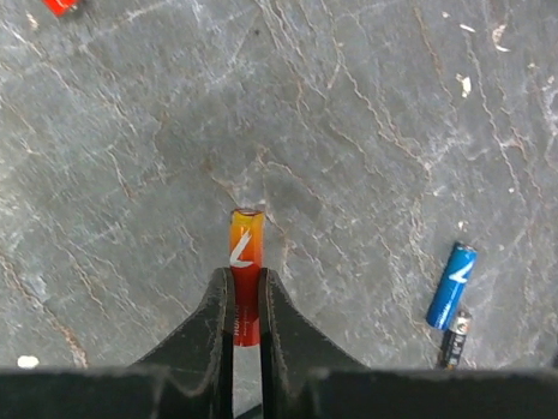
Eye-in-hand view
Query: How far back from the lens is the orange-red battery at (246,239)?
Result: 138 mm
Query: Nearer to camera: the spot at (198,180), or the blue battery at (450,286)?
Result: the spot at (198,180)
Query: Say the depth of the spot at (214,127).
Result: 162 mm
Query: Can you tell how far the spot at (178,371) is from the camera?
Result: 74 mm
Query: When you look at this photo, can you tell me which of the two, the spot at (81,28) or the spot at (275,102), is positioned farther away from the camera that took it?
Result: the spot at (275,102)
